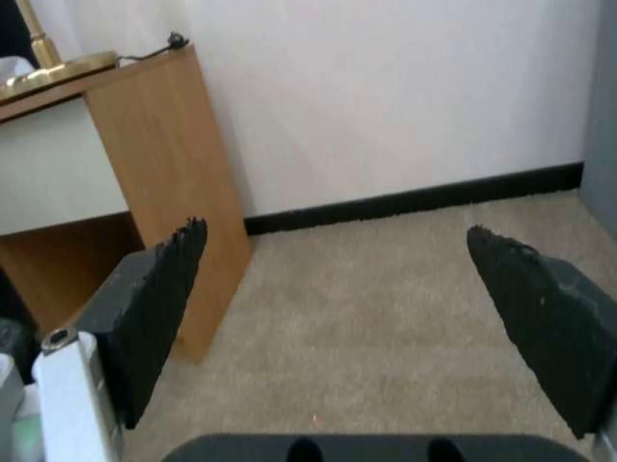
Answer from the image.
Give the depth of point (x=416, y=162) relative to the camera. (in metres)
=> The depth is 0.790 m.
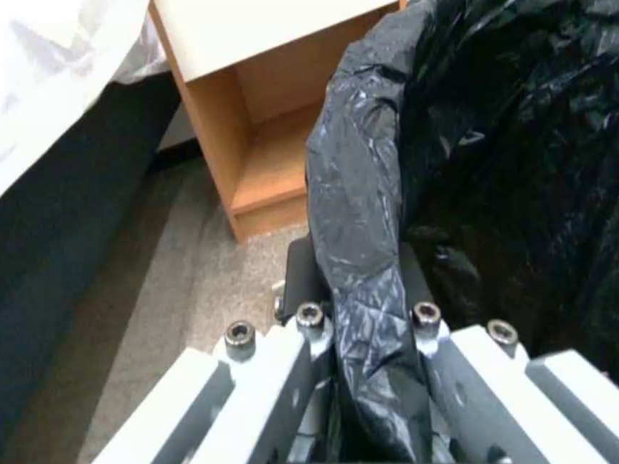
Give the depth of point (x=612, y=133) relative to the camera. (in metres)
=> The depth is 0.176 m.
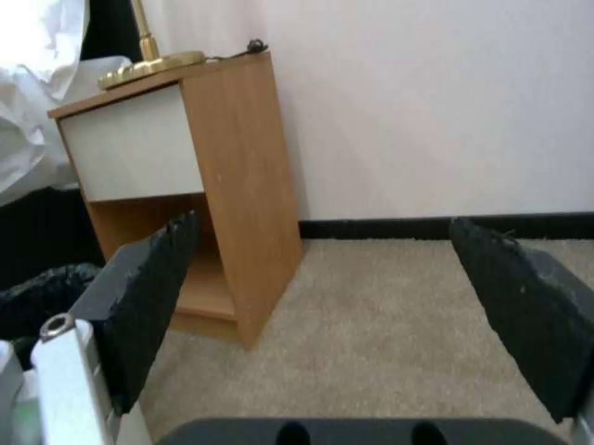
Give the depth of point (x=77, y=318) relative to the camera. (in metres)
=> The depth is 0.070 m.
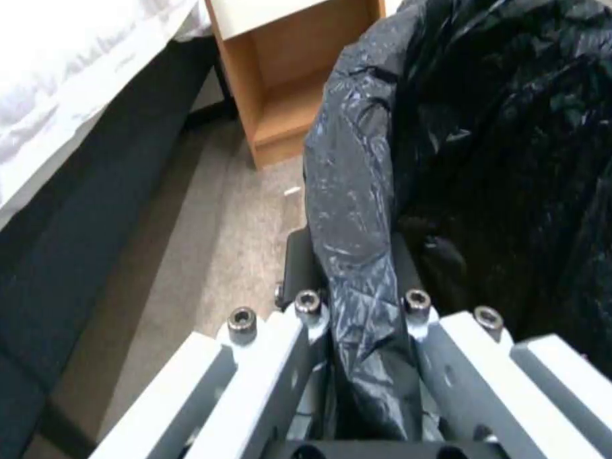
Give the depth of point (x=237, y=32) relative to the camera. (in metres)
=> The depth is 0.773 m.
